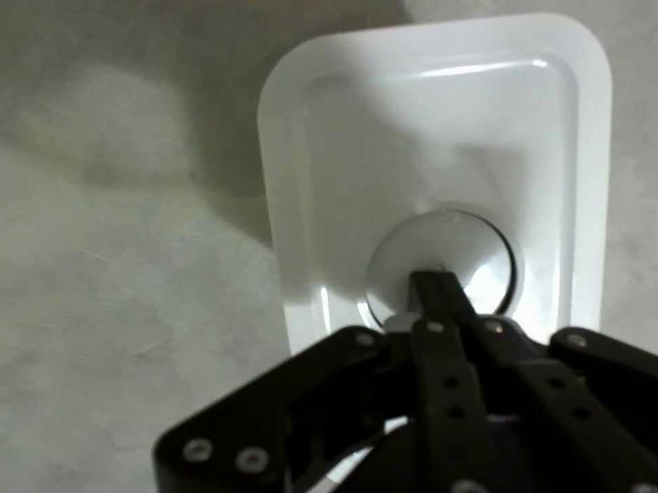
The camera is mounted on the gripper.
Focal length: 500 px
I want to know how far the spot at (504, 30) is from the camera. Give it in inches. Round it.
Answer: Approximately 6in.
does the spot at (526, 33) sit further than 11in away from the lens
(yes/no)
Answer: No
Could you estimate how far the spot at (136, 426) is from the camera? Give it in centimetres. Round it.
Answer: 36cm, roughly.
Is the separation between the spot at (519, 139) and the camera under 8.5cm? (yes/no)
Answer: No
